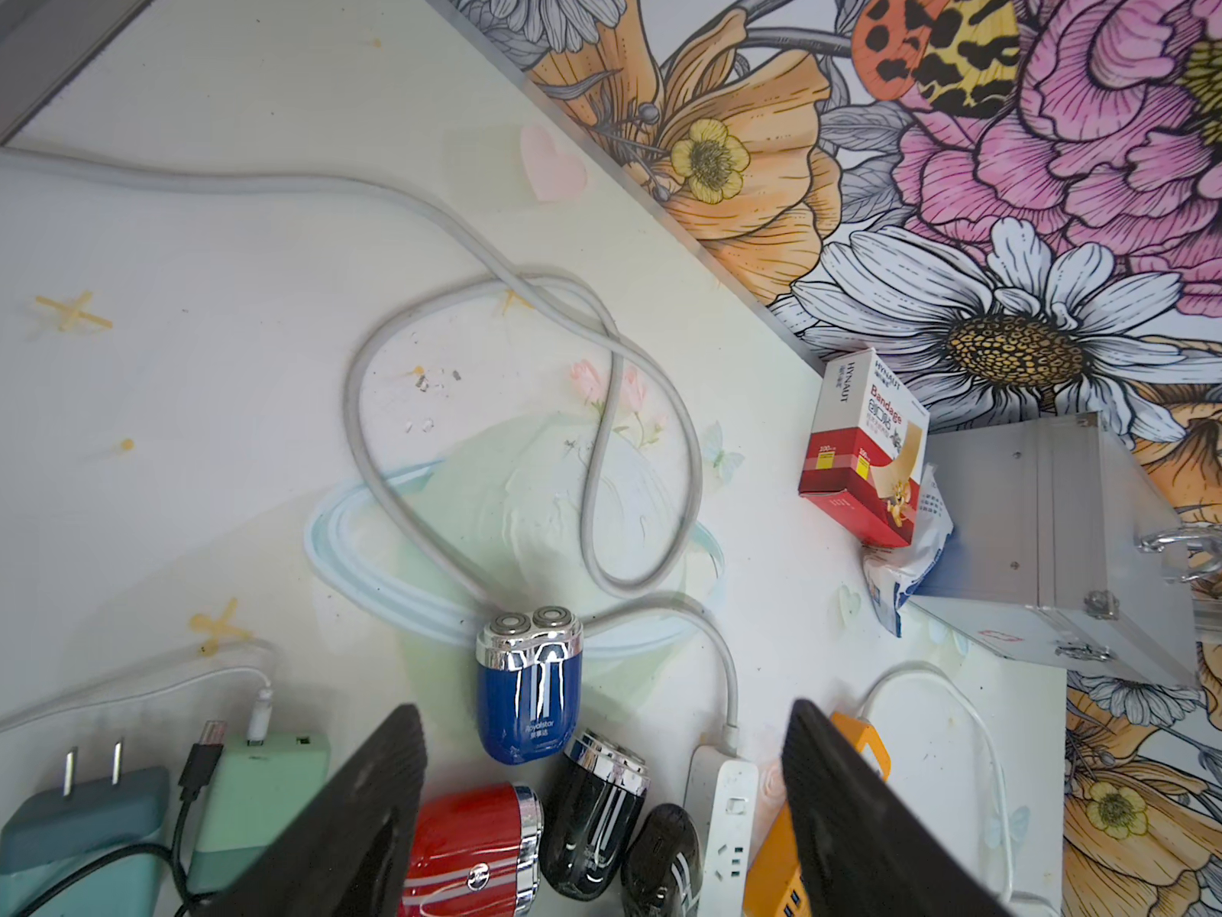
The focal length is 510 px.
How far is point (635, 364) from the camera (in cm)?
35.7
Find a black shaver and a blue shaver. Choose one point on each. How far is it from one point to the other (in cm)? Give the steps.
Black shaver: at (594, 817), depth ≈ 27.5 cm
Blue shaver: at (530, 691), depth ≈ 25.7 cm
Offset across the image ≈ 7.8 cm
Depth offset = 27.5 − 25.7 = 1.8 cm
Total distance = √(offset across the image² + depth offset²) = √(7.8² + 1.8²) = 8.0 cm
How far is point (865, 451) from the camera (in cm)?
43.5
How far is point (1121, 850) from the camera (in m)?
0.648
